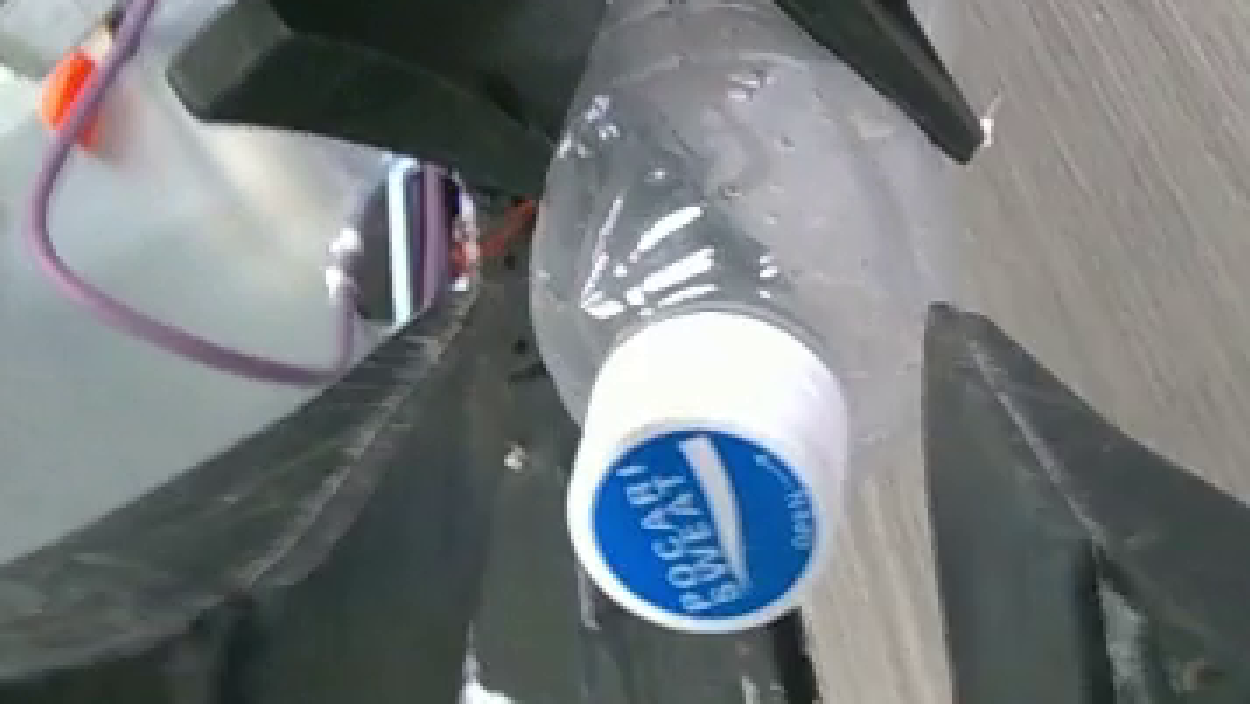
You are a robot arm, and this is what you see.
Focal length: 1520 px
### How wide is the cap from the gripper's point of view? Use mm. A rough figure will do.
Looks like 28mm.

### Tell which is farther away: the wider bottle or the cap.
It would be the wider bottle.

